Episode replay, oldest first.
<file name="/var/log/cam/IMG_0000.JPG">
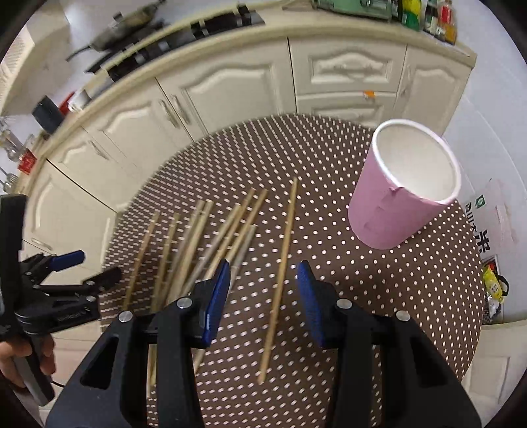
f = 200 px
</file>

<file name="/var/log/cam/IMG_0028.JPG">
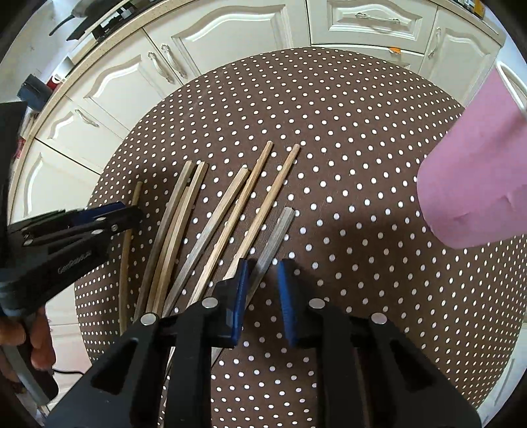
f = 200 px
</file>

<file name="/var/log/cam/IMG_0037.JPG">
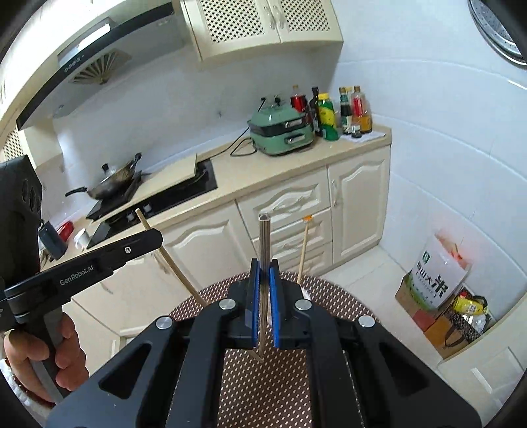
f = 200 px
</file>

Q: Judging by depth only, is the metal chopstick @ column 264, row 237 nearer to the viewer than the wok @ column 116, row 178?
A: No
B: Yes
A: B
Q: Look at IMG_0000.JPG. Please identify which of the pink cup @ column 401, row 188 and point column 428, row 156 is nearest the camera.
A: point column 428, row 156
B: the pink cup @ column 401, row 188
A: B
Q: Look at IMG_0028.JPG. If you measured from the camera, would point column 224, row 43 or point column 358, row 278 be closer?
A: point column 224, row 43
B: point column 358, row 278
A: B
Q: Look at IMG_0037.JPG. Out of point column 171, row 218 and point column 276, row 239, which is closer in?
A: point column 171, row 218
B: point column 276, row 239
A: A
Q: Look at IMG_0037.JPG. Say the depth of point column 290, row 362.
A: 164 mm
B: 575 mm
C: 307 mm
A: C
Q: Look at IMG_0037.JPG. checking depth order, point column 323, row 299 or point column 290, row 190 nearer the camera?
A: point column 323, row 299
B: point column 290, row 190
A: A
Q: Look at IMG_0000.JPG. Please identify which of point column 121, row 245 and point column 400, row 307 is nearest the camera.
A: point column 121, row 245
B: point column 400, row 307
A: B
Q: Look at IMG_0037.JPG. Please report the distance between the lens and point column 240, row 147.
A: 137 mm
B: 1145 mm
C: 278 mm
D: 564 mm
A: B
